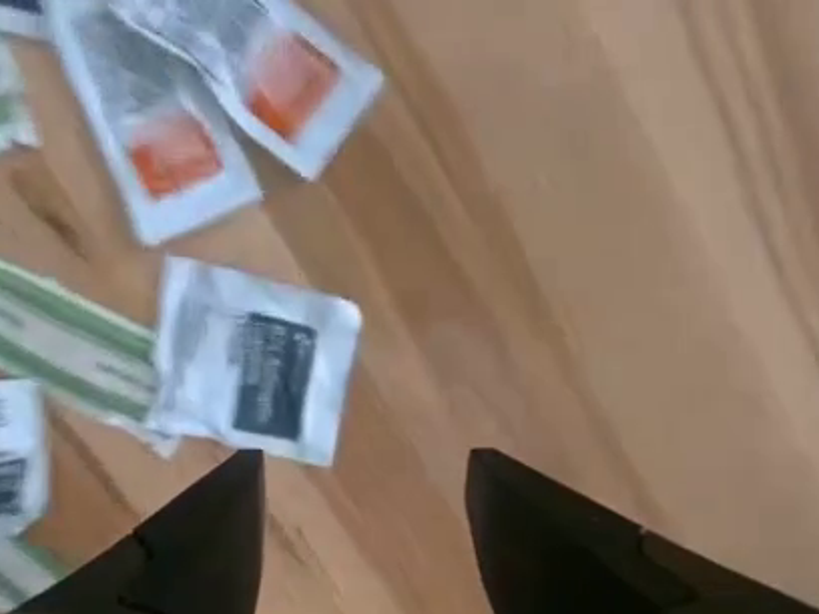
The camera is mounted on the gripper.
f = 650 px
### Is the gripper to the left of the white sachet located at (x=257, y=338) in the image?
No

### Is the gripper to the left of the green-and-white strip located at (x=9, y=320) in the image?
No

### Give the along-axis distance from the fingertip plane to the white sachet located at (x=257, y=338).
7.7 cm

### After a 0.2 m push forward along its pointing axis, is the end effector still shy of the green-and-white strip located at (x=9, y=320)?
No

